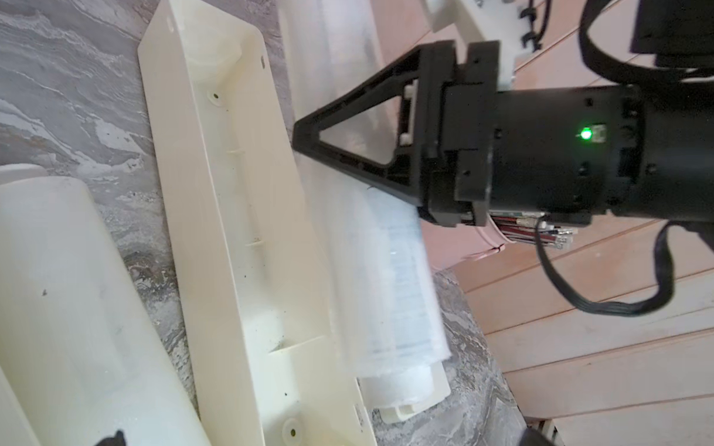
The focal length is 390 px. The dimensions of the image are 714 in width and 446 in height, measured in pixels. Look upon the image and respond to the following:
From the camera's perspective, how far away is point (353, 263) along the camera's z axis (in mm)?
198

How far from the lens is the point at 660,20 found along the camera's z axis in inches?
6.44

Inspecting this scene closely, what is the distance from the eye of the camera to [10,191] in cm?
15.5

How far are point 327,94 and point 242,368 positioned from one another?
0.511 feet

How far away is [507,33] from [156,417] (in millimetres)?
248

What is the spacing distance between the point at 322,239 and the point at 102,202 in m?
0.156

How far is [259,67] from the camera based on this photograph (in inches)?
13.35

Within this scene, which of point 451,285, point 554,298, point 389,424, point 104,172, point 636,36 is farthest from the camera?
point 554,298

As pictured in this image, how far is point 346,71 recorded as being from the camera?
0.724ft

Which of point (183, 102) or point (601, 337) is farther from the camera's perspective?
point (601, 337)

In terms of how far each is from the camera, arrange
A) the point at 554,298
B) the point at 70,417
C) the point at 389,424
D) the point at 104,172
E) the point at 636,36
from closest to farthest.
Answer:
the point at 70,417 < the point at 636,36 < the point at 104,172 < the point at 389,424 < the point at 554,298

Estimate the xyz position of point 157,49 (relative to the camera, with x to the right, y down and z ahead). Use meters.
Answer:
(-0.152, -0.123, 0.286)

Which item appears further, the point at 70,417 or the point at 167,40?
the point at 167,40

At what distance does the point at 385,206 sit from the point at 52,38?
266mm

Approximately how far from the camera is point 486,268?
2.100 ft

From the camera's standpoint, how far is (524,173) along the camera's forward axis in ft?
0.589

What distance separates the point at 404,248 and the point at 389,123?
0.194 ft

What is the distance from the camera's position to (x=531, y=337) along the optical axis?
62.9 cm

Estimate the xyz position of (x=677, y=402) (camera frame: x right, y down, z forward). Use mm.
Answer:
(417, 222, 560)

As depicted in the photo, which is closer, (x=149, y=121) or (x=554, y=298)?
(x=149, y=121)

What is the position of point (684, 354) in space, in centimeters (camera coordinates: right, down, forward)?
(41.6, 15.8, 54.9)

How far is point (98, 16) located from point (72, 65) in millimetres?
59

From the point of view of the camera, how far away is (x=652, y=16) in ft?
0.543
